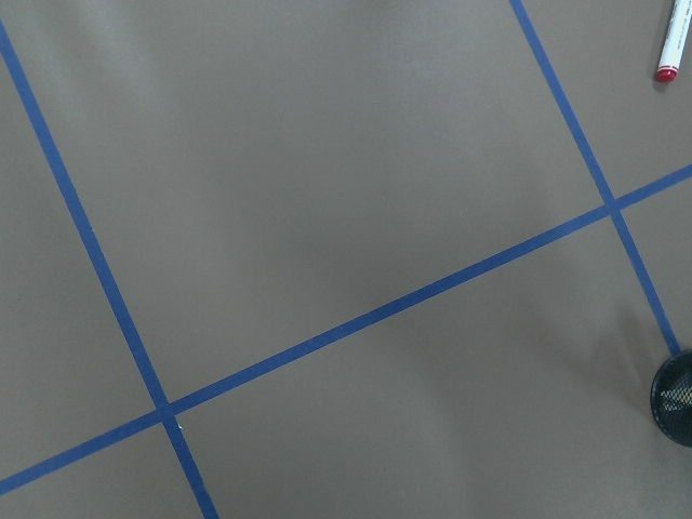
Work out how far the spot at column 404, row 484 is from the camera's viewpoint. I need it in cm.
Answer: about 40.0 centimeters
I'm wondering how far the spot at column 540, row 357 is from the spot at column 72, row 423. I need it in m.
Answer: about 0.371 meters
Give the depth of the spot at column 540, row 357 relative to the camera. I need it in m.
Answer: about 0.415 meters
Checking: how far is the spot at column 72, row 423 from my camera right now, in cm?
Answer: about 37.9 centimeters
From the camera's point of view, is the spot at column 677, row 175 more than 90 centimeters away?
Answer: no
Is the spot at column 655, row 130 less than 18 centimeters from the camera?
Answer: no
